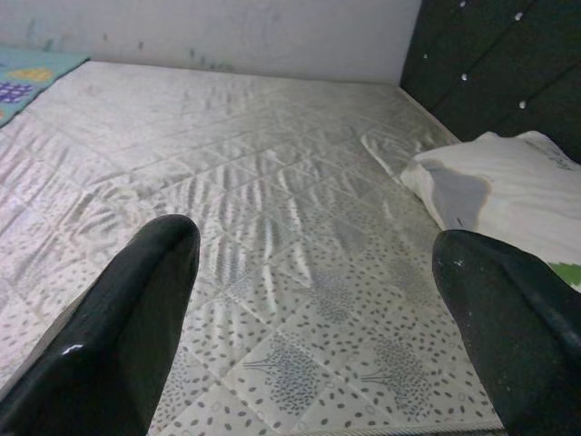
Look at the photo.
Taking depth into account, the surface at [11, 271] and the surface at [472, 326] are 63 cm apart.
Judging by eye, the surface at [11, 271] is 52 cm from the camera.
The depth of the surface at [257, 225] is 67 cm.
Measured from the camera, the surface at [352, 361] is 47 cm away.
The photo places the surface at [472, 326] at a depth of 8 cm.
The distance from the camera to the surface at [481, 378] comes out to 8 cm.
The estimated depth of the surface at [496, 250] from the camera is 8 cm.
